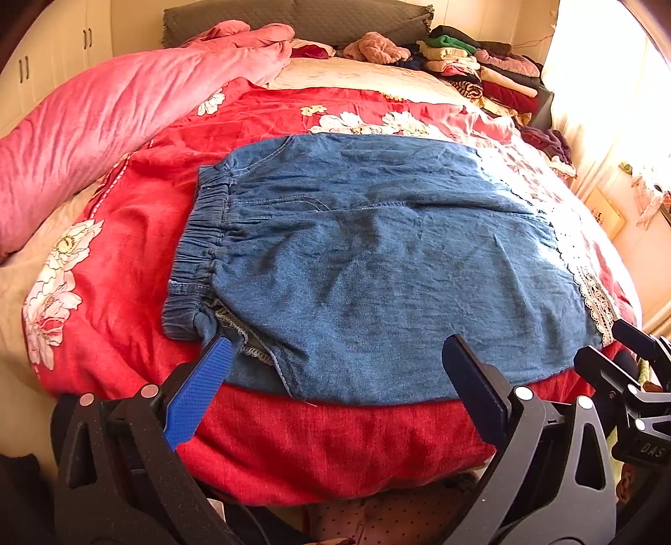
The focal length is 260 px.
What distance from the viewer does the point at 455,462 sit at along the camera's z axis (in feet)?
0.504

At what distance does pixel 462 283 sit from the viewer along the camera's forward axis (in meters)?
0.210

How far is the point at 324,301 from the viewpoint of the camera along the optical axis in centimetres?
18.7

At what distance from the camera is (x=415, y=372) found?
166 mm

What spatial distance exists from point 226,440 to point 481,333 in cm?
21.2

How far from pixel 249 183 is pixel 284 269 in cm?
12.0

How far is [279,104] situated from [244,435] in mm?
527

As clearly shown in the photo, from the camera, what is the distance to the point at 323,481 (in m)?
0.147

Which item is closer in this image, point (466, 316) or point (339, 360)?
point (339, 360)

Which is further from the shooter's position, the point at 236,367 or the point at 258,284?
the point at 258,284

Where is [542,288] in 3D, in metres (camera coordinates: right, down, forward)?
(0.228, 0.023, 0.217)

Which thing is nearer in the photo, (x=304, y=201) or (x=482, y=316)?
(x=482, y=316)

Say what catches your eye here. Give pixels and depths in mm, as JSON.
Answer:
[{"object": "red floral quilt", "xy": [126, 235], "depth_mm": 207}, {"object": "denim pants", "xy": [369, 259], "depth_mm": 208}]

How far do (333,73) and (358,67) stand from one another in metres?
0.357

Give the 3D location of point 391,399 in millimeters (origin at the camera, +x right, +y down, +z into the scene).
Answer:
(38, 88, 154)

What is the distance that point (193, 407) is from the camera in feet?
0.231

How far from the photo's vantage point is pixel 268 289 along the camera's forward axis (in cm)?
17.7

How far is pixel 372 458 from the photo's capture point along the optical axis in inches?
5.89
